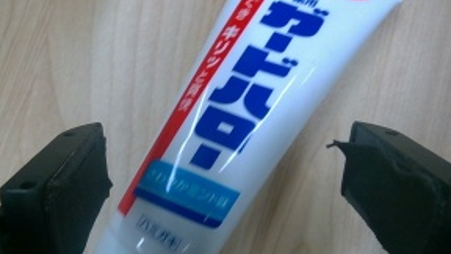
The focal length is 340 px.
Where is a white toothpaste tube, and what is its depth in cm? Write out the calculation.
Pixel: (304, 11)
Edges: (175, 105), (269, 173)
Apparent size = √((269 - 175)² + (173 - 105)²) = 116 px
Real size ≈ 4.0 cm
Depth = focal length · real size / apparent size = 340 · 4.0 / 116 = 11.7 cm
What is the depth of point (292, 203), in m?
0.138
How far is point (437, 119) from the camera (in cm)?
13.2
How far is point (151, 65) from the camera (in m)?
0.151
